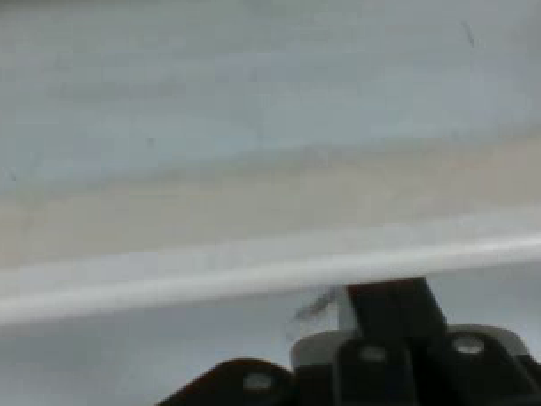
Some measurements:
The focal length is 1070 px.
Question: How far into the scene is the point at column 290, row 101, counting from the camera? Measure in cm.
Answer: 36.3

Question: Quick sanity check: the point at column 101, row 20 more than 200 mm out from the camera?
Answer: yes

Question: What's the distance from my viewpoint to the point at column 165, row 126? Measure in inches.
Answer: 14.2

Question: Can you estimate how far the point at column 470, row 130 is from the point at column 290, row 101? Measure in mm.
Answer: 61

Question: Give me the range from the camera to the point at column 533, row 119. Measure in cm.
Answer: 36.2

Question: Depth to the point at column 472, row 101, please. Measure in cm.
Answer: 36.4

